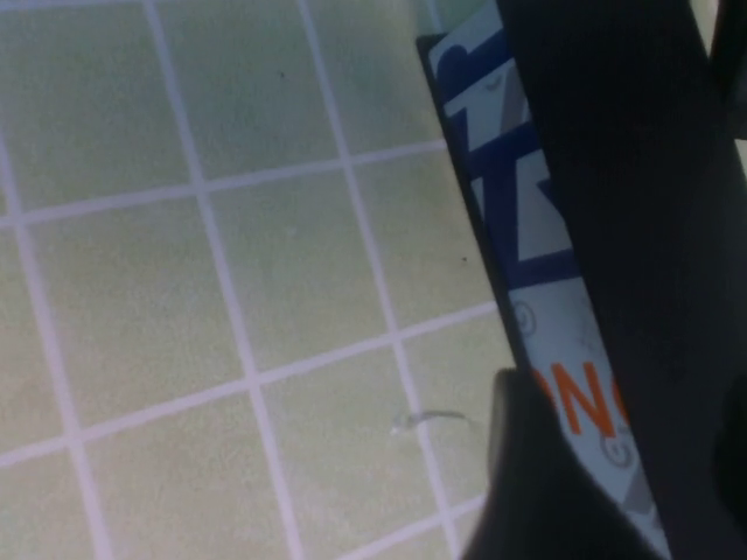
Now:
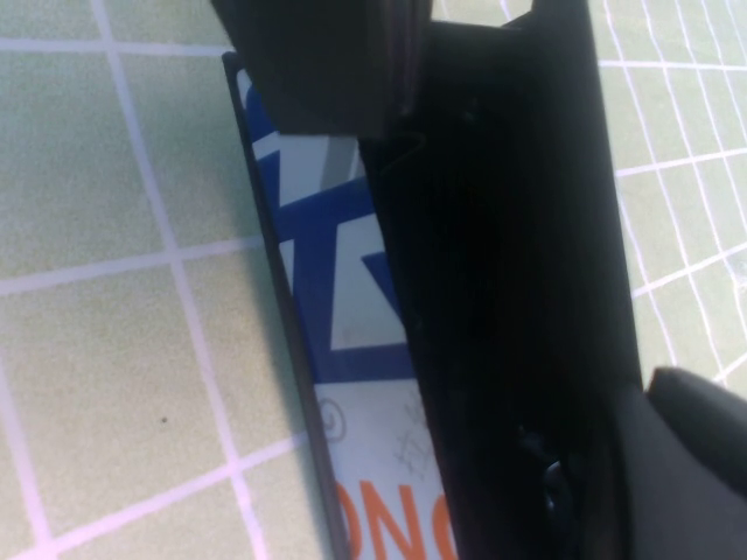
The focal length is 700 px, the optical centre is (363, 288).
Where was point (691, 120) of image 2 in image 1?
out of view
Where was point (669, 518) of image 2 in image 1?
on the gripper
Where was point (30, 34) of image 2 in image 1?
out of view
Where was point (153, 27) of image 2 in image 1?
out of view
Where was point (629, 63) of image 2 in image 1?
out of view
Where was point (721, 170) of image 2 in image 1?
out of view
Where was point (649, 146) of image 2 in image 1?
out of view
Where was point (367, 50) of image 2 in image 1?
out of view
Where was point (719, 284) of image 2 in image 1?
out of view
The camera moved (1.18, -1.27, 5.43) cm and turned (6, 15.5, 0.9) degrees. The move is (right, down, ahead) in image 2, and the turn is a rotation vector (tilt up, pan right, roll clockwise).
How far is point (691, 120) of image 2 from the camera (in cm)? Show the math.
Same point in image 1: out of view, so can't triangulate
Depth: about 35.1 cm
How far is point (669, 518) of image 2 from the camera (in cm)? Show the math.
Same point in image 1: it moves with the camera, so can't triangulate
Depth: about 7.2 cm
